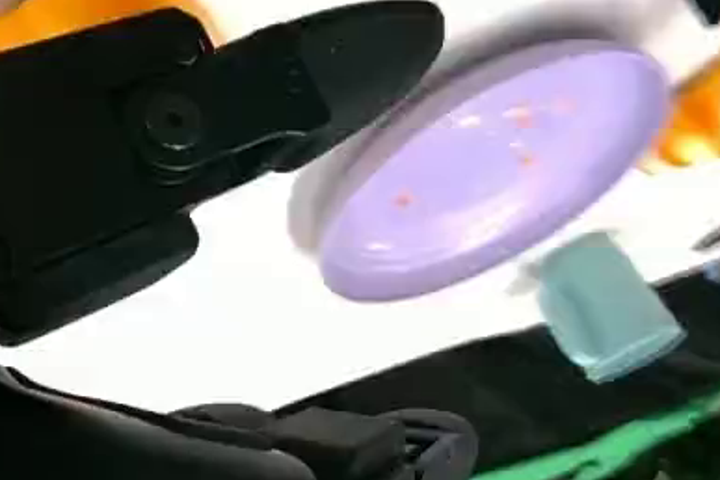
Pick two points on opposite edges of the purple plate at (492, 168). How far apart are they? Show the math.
Real size ≈ 18.6 cm
Edges: (327, 283), (658, 68)
Size in the image = √((658 − 327)² + (283 − 68)²) = 395 px
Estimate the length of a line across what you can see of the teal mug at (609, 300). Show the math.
Real size ≈ 8.4 cm
Edges: (557, 343), (640, 277)
Size in the image = √((640 − 557)² + (343 − 277)²) = 106 px
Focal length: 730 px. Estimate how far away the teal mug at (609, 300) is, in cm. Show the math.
Distance from the camera = focal length × real size ÷ size in the image = 730 × 8.4 ÷ 106 = 57.8 cm
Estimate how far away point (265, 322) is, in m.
0.46
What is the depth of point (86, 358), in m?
0.41
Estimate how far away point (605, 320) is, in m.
0.55
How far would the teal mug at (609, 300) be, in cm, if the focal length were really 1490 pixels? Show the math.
Distance from the camera = focal length × real size ÷ size in the image = 1490 × 8.4 ÷ 106 = 118.1 cm
